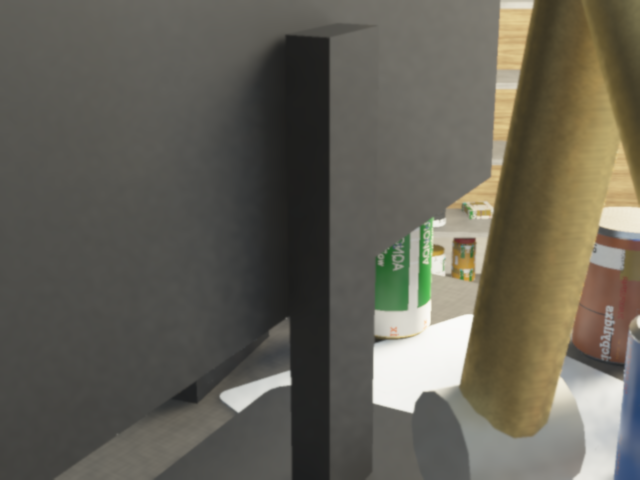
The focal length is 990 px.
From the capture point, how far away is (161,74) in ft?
1.342

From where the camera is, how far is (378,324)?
0.810 m

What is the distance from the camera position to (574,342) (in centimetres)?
79.7

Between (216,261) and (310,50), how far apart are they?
11.3 centimetres

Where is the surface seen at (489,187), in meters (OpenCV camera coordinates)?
(0.677, -0.210, 3.963)

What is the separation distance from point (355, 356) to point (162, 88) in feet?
0.705

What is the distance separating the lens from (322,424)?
54.7 cm

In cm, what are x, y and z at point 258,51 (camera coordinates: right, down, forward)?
(-2.9, -9.0, 47.2)

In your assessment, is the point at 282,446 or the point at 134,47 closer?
the point at 134,47

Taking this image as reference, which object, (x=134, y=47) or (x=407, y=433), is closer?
(x=134, y=47)

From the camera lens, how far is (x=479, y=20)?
73.1cm

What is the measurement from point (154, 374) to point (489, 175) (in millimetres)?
440

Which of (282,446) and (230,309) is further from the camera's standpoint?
(282,446)

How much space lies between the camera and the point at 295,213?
515 mm

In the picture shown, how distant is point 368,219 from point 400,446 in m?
0.172

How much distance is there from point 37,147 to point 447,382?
45.9 centimetres

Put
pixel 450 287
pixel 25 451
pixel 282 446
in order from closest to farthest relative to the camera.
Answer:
pixel 25 451, pixel 282 446, pixel 450 287

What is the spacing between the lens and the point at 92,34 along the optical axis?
369mm

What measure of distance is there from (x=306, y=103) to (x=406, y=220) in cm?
19.2

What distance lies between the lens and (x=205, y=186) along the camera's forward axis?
1.476ft

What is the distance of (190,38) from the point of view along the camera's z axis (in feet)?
1.387

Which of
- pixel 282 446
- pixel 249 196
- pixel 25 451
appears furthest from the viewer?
pixel 282 446

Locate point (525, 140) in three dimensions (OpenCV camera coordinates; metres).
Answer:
(0.077, -0.037, 0.373)
